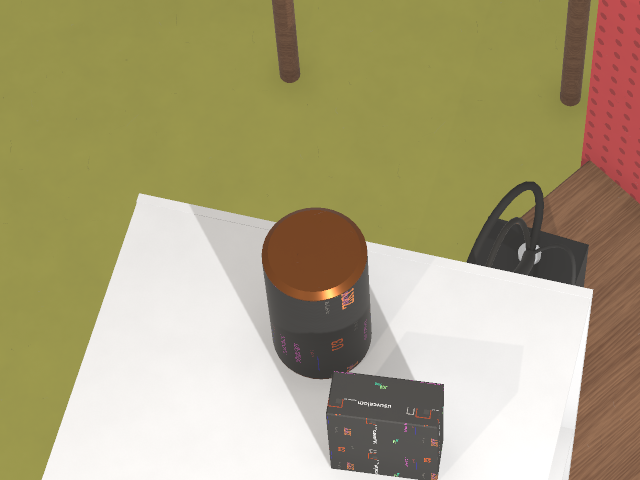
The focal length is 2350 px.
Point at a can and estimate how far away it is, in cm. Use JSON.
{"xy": [318, 292], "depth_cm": 144.6}
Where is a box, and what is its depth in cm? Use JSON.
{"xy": [385, 425], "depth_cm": 144.6}
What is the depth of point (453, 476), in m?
1.515
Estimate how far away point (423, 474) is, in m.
1.505
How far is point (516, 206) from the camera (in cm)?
307.7
